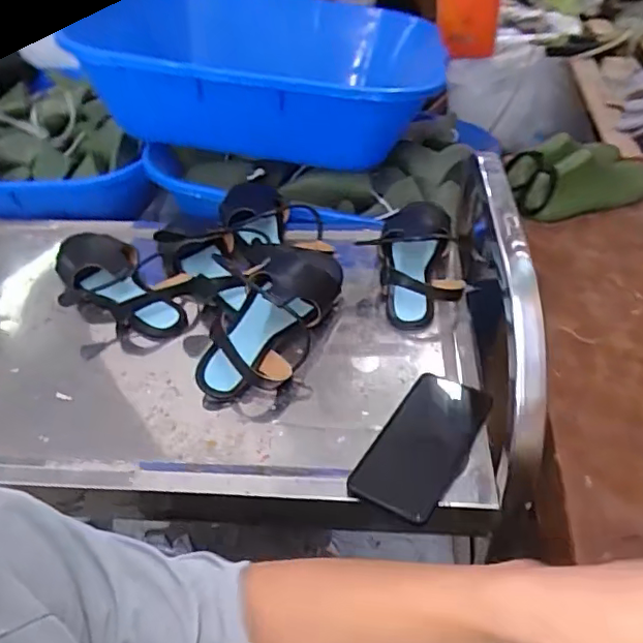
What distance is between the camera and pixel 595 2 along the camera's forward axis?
1786 mm

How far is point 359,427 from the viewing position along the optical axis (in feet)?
1.928

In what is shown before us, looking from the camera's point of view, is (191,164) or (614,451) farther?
(191,164)

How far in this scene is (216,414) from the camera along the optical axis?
0.621 meters

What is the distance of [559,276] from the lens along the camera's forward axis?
0.826m

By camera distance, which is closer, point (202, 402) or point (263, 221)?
point (202, 402)

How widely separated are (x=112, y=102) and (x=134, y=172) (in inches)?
4.98

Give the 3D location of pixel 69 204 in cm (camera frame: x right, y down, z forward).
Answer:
(-45.1, -21.0, 107.3)

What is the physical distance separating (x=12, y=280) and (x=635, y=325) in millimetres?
806

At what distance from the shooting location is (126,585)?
1.091ft

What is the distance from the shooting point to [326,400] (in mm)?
633

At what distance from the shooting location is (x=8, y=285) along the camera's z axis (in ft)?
2.616

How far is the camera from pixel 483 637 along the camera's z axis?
0.308 meters

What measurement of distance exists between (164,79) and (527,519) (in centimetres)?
85.6

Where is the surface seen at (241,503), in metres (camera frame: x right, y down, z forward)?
(-0.072, 0.164, 0.538)

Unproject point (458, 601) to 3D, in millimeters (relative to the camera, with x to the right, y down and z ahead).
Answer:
(72, 148, 317)

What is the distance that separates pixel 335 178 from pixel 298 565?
76.1 centimetres

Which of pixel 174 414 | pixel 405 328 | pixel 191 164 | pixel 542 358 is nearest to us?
pixel 542 358

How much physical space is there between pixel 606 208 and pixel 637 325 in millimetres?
266

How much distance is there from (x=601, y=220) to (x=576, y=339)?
300 millimetres

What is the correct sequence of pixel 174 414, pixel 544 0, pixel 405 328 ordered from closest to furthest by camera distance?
pixel 174 414, pixel 405 328, pixel 544 0

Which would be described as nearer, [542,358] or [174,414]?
[542,358]

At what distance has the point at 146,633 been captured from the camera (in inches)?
12.83
